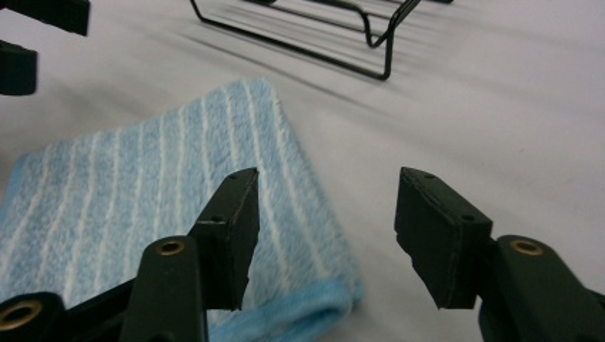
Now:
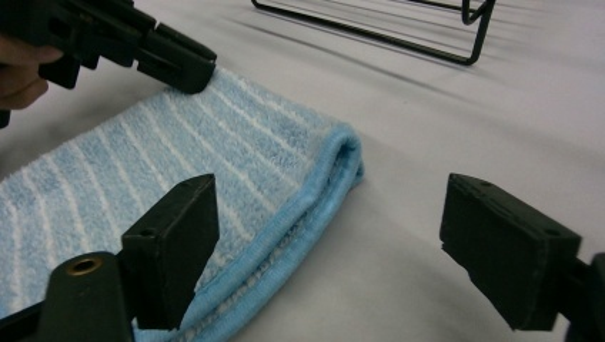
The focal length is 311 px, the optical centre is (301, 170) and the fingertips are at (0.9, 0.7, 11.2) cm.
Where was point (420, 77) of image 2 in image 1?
[343, 91]
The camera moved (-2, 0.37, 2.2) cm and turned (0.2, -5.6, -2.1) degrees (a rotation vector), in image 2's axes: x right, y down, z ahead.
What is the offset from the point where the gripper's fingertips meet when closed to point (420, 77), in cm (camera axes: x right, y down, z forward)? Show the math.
Same point in image 1: (343, 91)
Lens distortion: small
With the camera's turn undone = (343, 91) rotated by (-0.2, 5.6, 2.1) degrees = (377, 93)
Disparity in x = 377 - 420 = -43 px
Pixels from centre = 377 - 301 = 76 px
Depth = (focal length * move right - pixels from centre * move ahead) / disparity = (311 * (-2) - 76 * 2.2) / (-43) = (-622 - 167.2) / (-43) = -789.2 / (-43) = 18.4 cm
Right of the camera = (x - centre x) * depth / focal length = (420 - 301) * 18.4 / 311 = 7.0 cm
Down from the camera = (y - centre y) * depth / focal length = (77 - 170) * 18.4 / 311 = -5.5 cm
From the fingertips = (right, down, depth) - fingertips = (7.0, -5.5, 18.4) - (0.9, 0.7, 11.2) = (6.1, -6.2, 7.2) cm
Between the fingers? no
